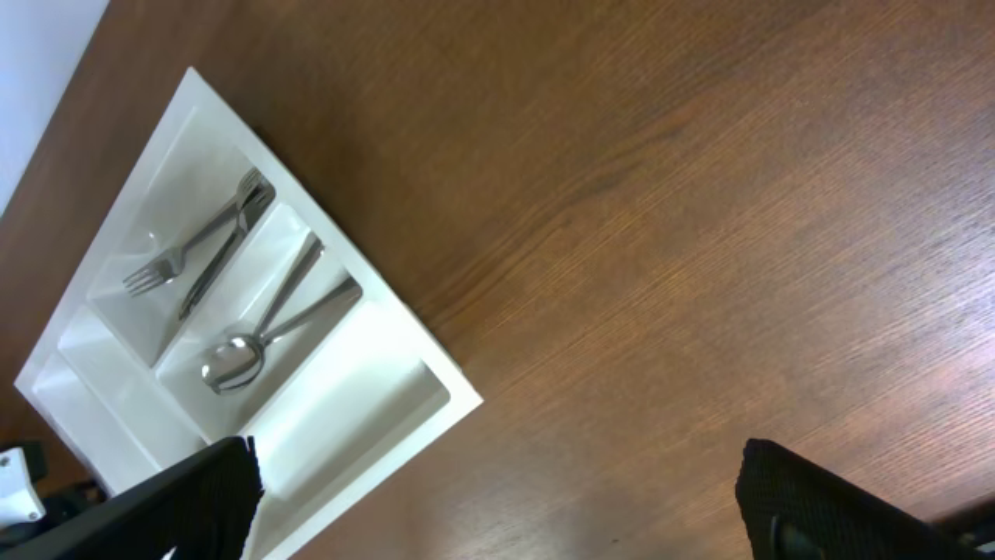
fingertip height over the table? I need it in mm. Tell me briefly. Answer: The tips are 287mm up.
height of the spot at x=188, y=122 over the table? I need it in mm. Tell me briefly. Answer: Its height is 48mm.
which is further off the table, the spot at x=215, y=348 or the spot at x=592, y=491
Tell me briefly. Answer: It's the spot at x=215, y=348.
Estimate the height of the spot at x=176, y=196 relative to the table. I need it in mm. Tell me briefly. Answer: It's 23mm up.
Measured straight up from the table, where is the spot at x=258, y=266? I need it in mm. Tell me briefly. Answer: Its height is 18mm.
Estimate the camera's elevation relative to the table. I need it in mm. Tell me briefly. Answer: The camera is at 367mm.
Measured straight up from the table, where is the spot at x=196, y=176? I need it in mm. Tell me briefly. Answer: Its height is 17mm.
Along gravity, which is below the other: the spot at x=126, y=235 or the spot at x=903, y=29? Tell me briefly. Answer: It's the spot at x=903, y=29.
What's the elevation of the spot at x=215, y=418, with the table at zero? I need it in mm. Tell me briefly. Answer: Its height is 35mm.
